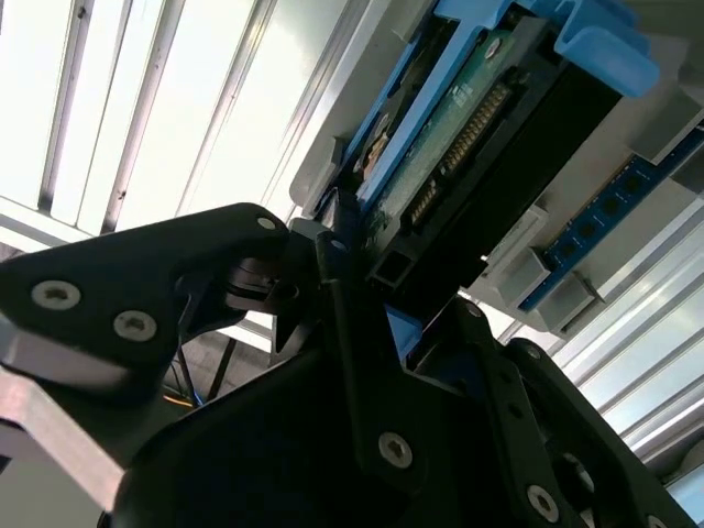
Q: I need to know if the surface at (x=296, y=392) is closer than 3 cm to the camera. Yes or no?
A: No.
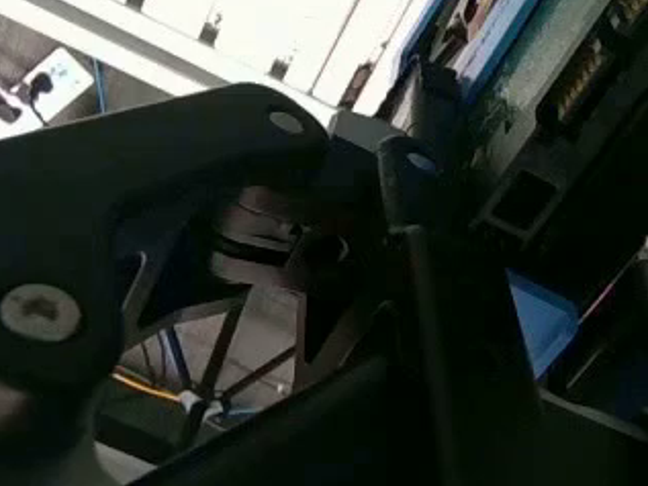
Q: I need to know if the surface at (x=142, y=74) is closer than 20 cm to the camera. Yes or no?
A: No.
